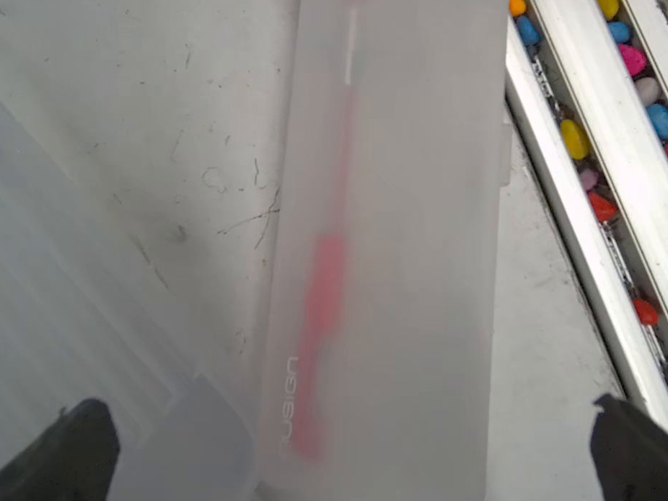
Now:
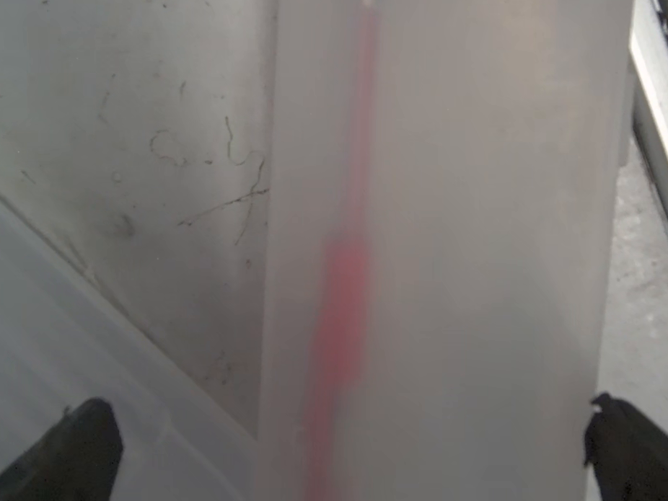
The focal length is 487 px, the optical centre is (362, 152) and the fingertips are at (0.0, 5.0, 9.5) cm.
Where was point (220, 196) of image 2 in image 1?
[247, 213]
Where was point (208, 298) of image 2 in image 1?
[234, 287]
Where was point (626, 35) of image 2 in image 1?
[516, 106]
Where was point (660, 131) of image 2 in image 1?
[551, 173]
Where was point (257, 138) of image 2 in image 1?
[274, 172]
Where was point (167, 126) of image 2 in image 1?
[215, 164]
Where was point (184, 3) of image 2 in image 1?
[232, 85]
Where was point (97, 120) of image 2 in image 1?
[168, 160]
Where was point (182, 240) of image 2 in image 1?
[218, 244]
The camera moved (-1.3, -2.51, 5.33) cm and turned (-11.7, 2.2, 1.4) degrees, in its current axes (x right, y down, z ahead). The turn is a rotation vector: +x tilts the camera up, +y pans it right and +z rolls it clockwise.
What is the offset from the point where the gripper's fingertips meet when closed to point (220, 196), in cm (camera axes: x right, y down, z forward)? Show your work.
Same point in image 1: (247, 213)
Lens distortion: small
With the camera's turn undone = (247, 213) rotated by (11.7, -2.2, -1.4) degrees = (228, 116)
Shift in y = 116 - 196 = -80 px
Pixels from centre = 116 - 152 = -36 px
Depth = (focal length * move down - pixels from centre * move ahead) / shift = (487 * (-2.51) - (-36) * 5.33) / (-80) = (-1222.37 - (-191.88)) / (-80) = -1030.49 / (-80) = 12.9 cm
Right of the camera = (x - centre x) * depth / focal length = (220 - 362) * 12.9 / 487 = -3.8 cm
Down from the camera = (y - centre y) * depth / focal length = (196 - 152) * 12.9 / 487 = 1.2 cm
From the fingertips = (right, down, depth) - fingertips = (-3.8, 1.2, 12.9) - (0.0, 5.0, 9.5) = (-3.8, -3.8, 3.4) cm
If I closed now, would that point be between the fingertips? no
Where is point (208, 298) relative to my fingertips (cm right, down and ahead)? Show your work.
Same point in image 1: (234, 287)
Lens distortion: small
With the camera's turn undone = (234, 287) rotated by (11.7, -2.2, -1.4) degrees = (221, 188)
Shift in y = 188 - 298 = -110 px
Pixels from centre = 188 - 152 = 36 px
Depth = (focal length * move down - pixels from centre * move ahead) / shift = (487 * (-2.51) - 36 * 5.33) / (-110) = (-1222.37 - 191.88) / (-110) = -1414.25 / (-110) = 12.9 cm
Right of the camera ~ -4.1 cm
Down from the camera ~ 3.6 cm
From the fingertips = (right, down, depth) - fingertips = (-4.1, 3.6, 12.9) - (0.0, 5.0, 9.5) = (-4.1, -1.4, 3.4) cm
If I closed now, would that point be between the fingertips? no
